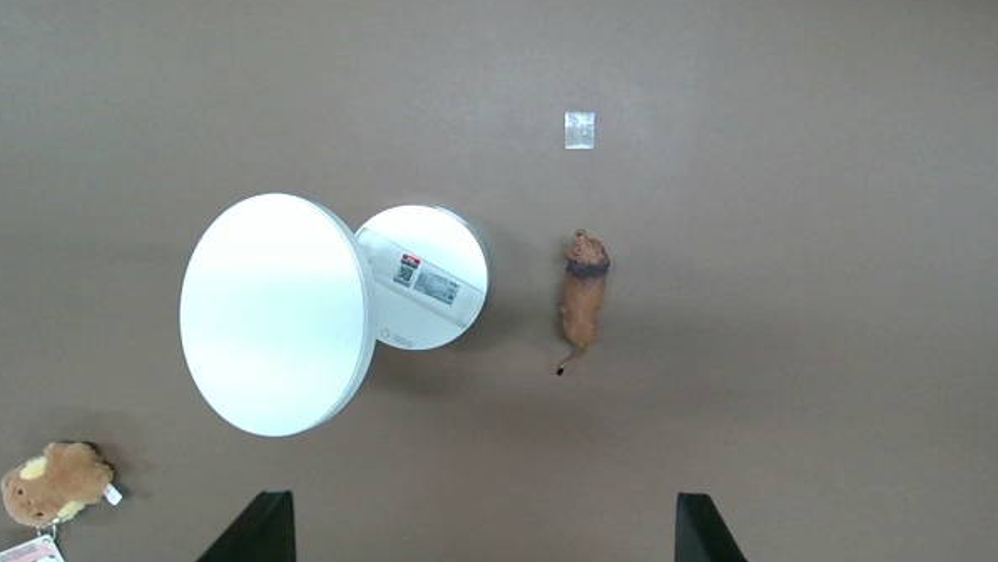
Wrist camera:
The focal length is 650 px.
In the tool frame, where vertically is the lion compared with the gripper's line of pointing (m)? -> up: 0.003 meters
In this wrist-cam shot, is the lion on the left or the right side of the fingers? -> right
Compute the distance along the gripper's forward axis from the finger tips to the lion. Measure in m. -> 0.334 meters
